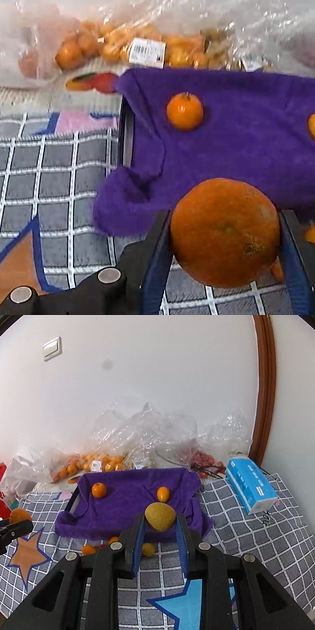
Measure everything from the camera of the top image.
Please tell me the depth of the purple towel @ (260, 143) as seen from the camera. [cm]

approx. 35.3 centimetres

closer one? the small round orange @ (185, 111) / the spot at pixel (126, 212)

the spot at pixel (126, 212)

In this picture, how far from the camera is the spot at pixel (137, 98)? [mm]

approx. 360 millimetres

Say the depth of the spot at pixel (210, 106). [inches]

approx. 15.4 inches

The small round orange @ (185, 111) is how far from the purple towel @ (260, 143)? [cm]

approx. 10.0 centimetres

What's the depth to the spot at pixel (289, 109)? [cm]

approx. 39.2 centimetres

